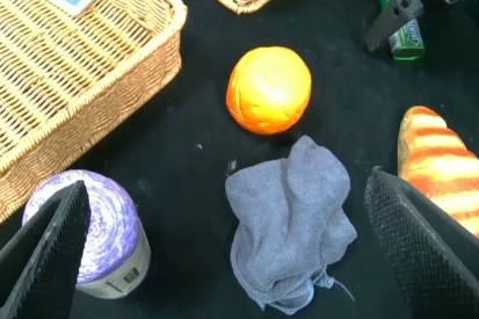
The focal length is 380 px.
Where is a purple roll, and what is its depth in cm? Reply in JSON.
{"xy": [115, 261], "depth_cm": 19.8}
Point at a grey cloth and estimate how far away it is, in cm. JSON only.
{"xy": [288, 191], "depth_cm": 27.9}
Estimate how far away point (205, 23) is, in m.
0.387
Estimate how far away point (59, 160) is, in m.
0.308
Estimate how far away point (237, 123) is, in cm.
35.2
